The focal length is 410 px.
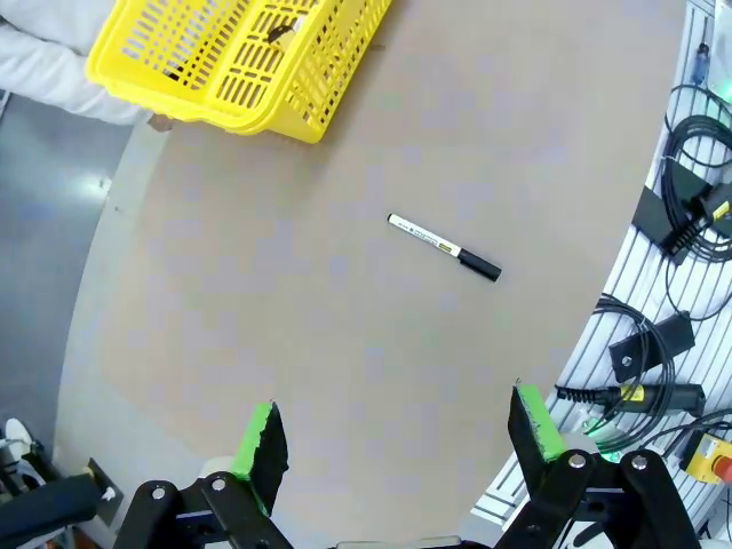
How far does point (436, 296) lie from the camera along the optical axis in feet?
1.50

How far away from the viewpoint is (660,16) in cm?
36.2

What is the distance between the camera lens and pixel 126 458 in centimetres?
168.2

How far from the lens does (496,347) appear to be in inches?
17.65

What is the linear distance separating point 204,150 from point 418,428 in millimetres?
452

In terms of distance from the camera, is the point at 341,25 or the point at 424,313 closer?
the point at 341,25

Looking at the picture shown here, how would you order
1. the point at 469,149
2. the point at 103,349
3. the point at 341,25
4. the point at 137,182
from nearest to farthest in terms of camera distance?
the point at 341,25, the point at 469,149, the point at 103,349, the point at 137,182

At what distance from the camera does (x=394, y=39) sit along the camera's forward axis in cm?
44.1

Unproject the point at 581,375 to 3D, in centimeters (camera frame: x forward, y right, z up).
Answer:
(56.7, 31.8, -12.3)

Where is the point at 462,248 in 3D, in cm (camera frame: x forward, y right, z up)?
(43.9, 9.7, 5.0)

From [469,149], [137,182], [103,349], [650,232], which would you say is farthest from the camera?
[137,182]

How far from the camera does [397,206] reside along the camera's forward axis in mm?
458

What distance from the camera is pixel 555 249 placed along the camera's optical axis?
0.43 metres

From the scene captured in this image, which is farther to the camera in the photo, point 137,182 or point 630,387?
point 137,182

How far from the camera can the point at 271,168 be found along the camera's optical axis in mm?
484

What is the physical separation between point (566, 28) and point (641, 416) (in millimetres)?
567

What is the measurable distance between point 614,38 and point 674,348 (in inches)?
17.92

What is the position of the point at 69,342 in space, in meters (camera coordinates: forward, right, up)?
(1.713, -1.559, -0.245)

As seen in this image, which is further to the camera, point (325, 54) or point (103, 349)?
point (103, 349)

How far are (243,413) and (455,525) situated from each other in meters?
0.32

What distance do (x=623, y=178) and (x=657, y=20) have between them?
0.828ft

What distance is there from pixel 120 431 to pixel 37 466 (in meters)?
0.94

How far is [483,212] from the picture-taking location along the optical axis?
0.44m
